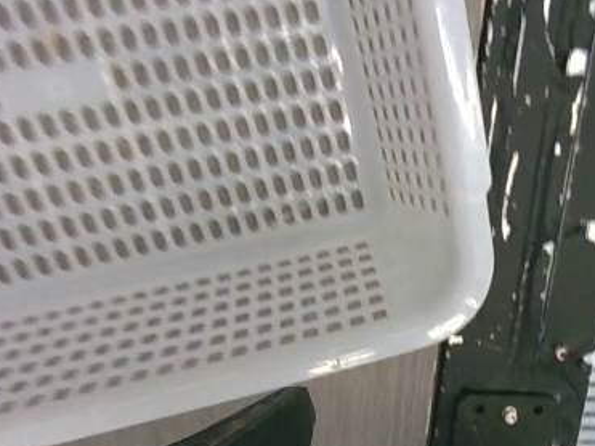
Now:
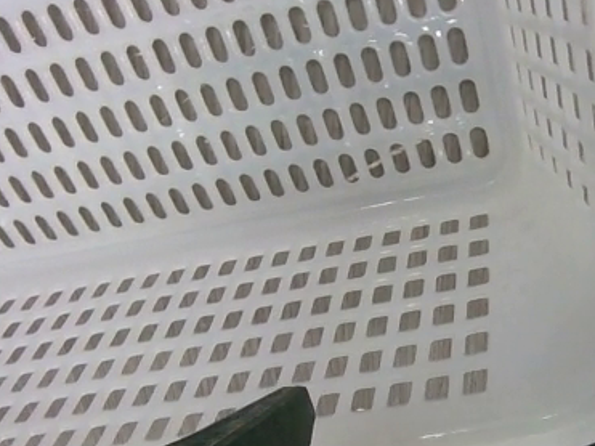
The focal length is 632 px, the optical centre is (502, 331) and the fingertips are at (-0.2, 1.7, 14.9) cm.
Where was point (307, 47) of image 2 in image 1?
[246, 141]
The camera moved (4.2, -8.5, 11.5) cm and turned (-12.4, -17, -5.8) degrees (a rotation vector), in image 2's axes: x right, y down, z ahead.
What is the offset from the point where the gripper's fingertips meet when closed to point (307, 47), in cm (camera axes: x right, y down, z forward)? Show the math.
Same point in image 1: (246, 141)
Lens distortion: small
With the camera's turn undone = (246, 141) rotated by (12.4, 17, 5.8) degrees = (460, -19)
Shift in x = 460 - 307 = 153 px
Pixels from centre = 460 - 502 = -42 px
Depth = (focal length * move right - pixels from centre * move ahead) / shift = (632 * 4.2 - (-42) * 11.5) / 153 = (2654.4 - (-483)) / 153 = 3137.4 / 153 = 20.5 cm
Right of the camera = (x - centre x) * depth / focal length = (307 - 502) * 20.5 / 632 = -6.3 cm
Down from the camera = (y - centre y) * depth / focal length = (47 - 331) * 20.5 / 632 = -9.2 cm
Offset = (right, down, depth) - fingertips = (-6.3, -9.2, 20.5) - (-0.2, 1.7, 14.9) = (-6.1, -10.9, 5.6) cm
Between the fingers? no
